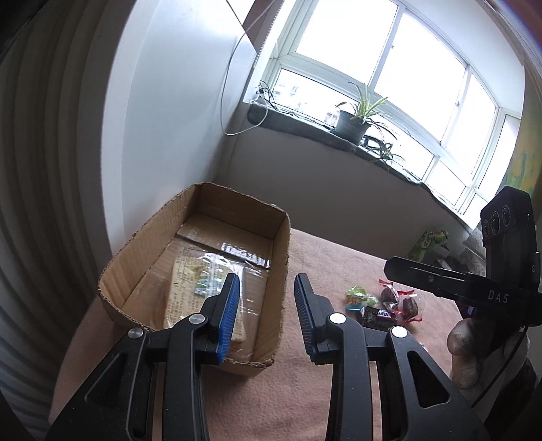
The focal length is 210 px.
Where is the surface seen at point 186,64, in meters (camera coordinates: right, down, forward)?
(-0.114, -0.228, 0.214)

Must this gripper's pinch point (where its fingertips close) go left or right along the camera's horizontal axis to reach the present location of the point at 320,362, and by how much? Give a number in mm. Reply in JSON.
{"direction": "right", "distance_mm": 21}

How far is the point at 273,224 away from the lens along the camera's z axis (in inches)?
14.24

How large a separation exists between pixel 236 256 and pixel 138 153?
203mm

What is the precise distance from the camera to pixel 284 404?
0.156 meters

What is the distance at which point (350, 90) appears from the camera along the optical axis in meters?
1.202

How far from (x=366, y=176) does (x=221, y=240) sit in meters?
0.708

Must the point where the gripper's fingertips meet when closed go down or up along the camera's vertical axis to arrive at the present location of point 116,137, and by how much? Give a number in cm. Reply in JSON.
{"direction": "up", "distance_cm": 11.8}

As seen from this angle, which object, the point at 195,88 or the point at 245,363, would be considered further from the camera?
the point at 195,88

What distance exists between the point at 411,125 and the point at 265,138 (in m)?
1.397

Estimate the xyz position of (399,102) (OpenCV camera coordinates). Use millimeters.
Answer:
(1077, -995, 1210)

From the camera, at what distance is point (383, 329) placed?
0.283m

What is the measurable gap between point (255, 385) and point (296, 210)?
2.530ft

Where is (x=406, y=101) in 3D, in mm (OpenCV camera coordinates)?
(1144, -1011, 1196)

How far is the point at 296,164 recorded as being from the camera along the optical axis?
2.582ft

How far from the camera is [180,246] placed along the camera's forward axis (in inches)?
11.32

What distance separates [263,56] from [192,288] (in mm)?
862

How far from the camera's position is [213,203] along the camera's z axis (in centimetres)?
36.1

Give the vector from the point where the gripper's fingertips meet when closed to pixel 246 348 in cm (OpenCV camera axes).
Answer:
(-2.2, 9.8, 6.7)

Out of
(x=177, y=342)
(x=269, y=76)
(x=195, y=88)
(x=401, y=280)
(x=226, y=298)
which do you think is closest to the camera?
(x=177, y=342)

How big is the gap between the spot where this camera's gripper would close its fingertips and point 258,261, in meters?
0.193

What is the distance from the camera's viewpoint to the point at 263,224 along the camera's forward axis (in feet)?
1.200

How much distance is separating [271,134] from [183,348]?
2.548 ft

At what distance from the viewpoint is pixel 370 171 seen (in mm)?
777

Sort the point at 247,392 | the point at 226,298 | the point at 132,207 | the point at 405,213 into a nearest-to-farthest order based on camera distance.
the point at 226,298 < the point at 247,392 < the point at 132,207 < the point at 405,213

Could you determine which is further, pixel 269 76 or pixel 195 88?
pixel 269 76

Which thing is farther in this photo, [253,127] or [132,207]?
[253,127]
